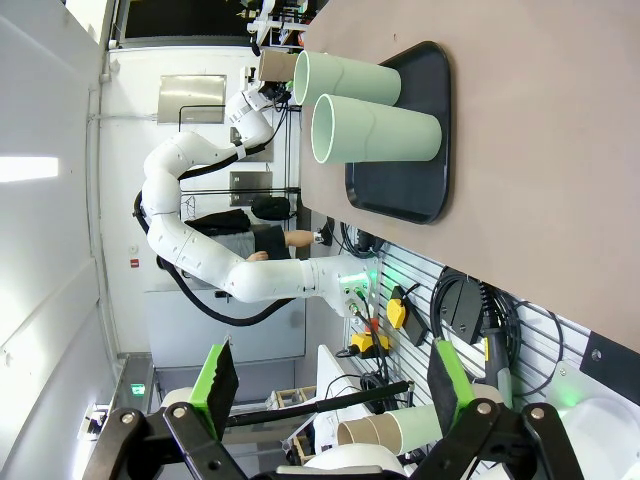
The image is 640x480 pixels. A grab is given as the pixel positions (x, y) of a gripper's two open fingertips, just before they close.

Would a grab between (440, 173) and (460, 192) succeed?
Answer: No

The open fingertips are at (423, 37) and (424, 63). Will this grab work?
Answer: Yes

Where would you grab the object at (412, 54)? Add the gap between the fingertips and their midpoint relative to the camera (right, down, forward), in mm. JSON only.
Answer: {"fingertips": [[421, 65], [423, 36]], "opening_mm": 48, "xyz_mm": [149, -291, 464]}

